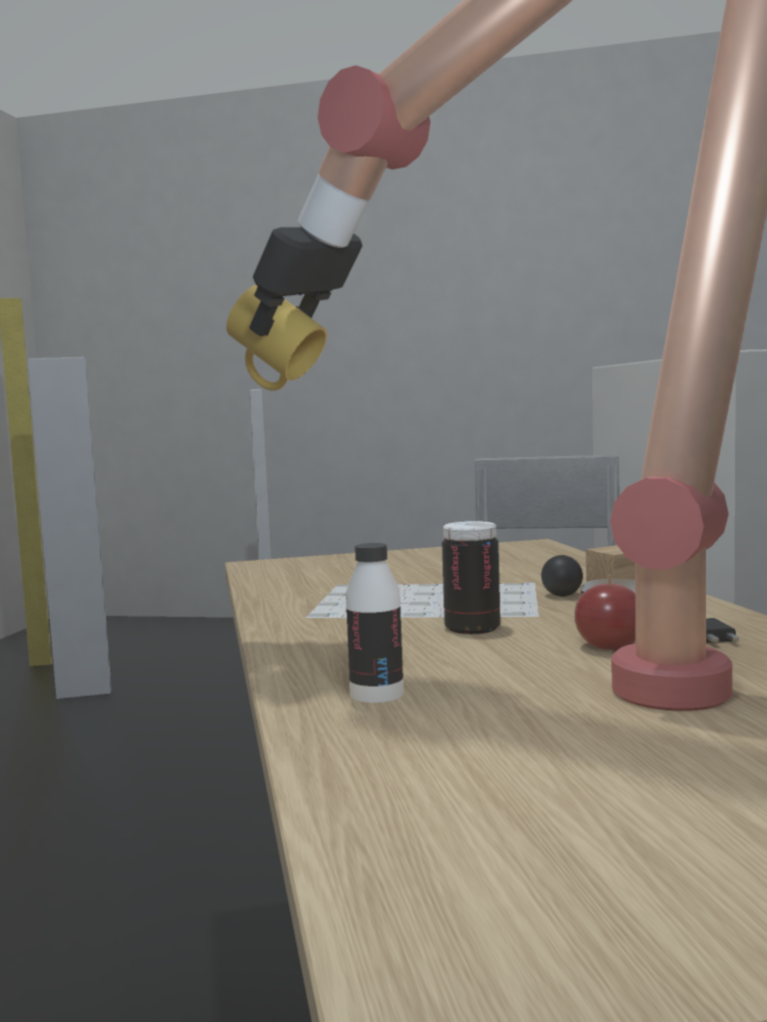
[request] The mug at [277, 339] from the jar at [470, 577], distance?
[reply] ~0.34 m
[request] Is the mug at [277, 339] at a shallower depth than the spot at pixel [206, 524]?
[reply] Yes
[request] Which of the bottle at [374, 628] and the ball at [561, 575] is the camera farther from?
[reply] The ball
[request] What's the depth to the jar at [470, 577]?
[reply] ~1.02 m
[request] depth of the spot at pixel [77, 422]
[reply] ~3.18 m
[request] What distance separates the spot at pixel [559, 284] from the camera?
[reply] ~3.94 m
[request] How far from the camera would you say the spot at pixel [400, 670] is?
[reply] ~0.82 m
